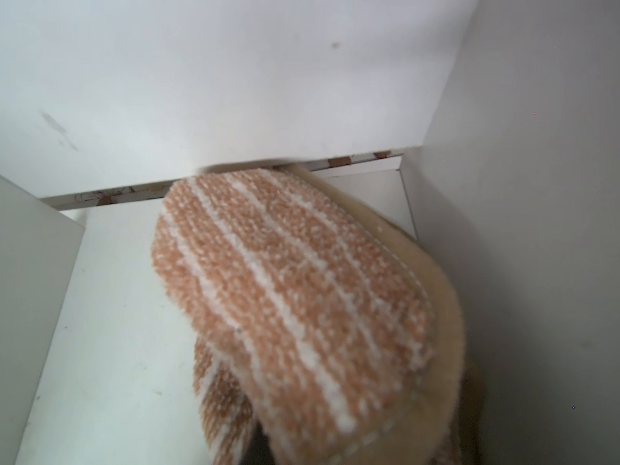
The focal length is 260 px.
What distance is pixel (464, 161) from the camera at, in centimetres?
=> Maybe 8 centimetres.
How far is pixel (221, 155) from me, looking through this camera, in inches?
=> About 4 inches from the camera.
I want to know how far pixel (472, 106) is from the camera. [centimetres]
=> Around 7 centimetres.
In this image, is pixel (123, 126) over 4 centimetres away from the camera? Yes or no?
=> Yes.
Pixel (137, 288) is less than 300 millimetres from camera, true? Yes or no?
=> Yes.
